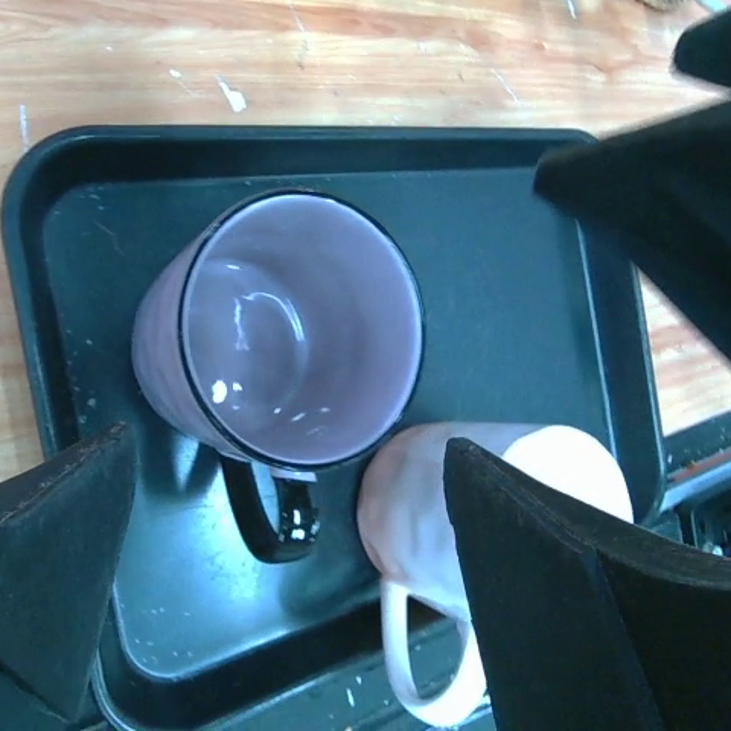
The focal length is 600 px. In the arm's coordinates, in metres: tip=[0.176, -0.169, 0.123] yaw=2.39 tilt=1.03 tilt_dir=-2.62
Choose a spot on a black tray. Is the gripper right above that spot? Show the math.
Black tray: at (218, 638)
Where the gripper would land: (245, 440)
Error right in the picture ≈ 0.025 m (measured in the arm's xy plane; from this camera angle, the point appears left of the landing spot)
Error up in the picture ≈ -0.089 m
Picture right, in the arm's axes = (cos(yaw), sin(yaw)) = (cos(2.39), sin(2.39)) = (-0.731, 0.683)
Picture up, in the arm's axes = (-sin(yaw), cos(yaw)) = (-0.683, -0.731)
Move = error right × picture right + error up × picture up = 0.025 × (-0.731, 0.683) + (-0.089) × (-0.683, -0.731) = (0.043, 0.082) m
Goal = tip + move = (0.176, -0.169) + (0.043, 0.082) = (0.219, -0.087) m
Length of the move = √(0.043² + 0.082²) = 0.093 m
Lined up (within 0.02 m)? 0.093 ≥ 0.02, so no
